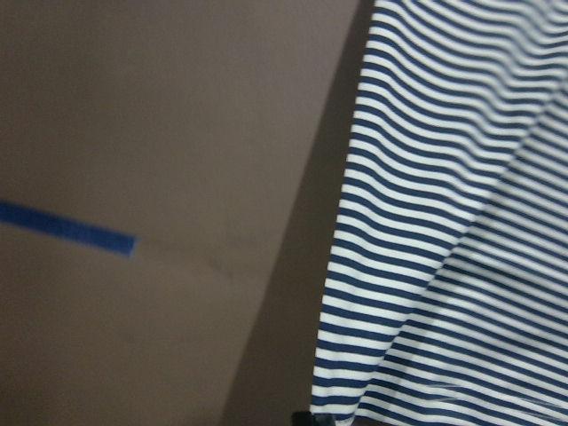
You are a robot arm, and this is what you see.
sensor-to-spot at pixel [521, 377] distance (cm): 21.1
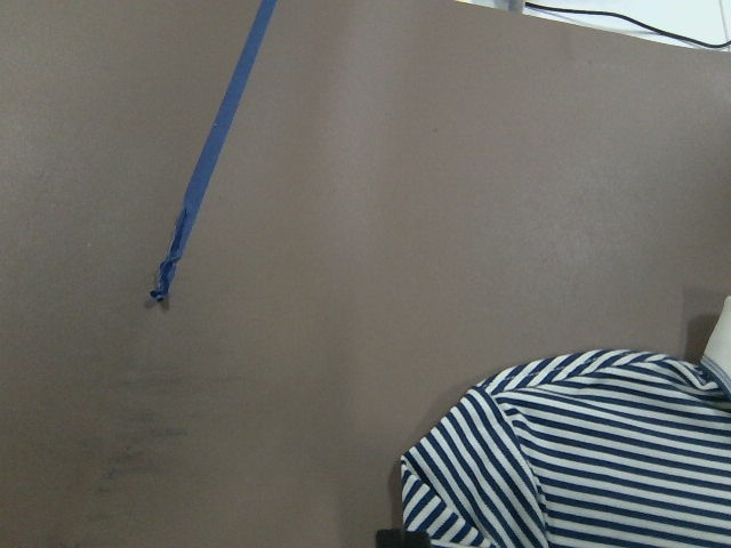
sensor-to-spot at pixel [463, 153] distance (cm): 31.2
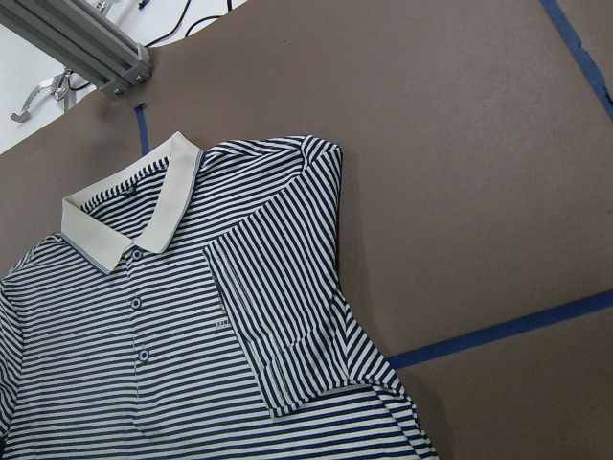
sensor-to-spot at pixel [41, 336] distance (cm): 47.8
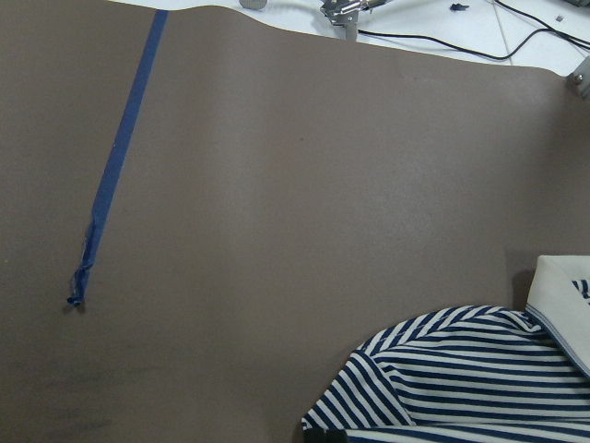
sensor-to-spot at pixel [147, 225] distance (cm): 26.2
